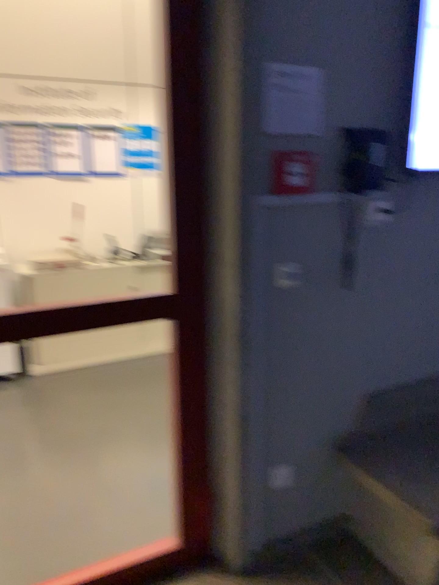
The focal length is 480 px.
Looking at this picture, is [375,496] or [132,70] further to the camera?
[132,70]

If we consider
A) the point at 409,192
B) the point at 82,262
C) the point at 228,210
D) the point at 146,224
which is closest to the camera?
the point at 228,210

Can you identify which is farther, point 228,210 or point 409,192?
point 409,192

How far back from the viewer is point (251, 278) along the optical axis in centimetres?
166

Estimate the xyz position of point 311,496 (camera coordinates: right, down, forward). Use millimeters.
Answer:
(391, 890, 2053)

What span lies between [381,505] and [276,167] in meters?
1.21

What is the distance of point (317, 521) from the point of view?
2.08m

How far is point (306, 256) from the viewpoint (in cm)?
176

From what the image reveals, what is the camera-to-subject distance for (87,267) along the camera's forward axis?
3.86m

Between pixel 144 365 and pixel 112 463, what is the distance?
1.21 meters

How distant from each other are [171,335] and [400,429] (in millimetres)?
1020

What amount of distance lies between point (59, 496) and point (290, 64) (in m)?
2.06

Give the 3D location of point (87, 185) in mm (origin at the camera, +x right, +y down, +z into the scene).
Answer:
(-1088, -835, 4004)

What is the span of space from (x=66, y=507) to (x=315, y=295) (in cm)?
145

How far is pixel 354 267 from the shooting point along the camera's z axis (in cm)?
189

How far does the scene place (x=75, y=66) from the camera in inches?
148

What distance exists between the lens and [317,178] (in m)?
1.68

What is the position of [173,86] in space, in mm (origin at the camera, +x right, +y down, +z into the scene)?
(-137, -608, 1479)

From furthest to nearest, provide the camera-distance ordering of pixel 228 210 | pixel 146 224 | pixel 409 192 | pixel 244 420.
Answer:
pixel 146 224
pixel 409 192
pixel 244 420
pixel 228 210

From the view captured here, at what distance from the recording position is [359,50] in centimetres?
166

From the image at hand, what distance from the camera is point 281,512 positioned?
2.00 m

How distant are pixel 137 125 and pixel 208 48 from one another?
2.77 metres

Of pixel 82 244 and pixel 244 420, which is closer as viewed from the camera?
pixel 244 420
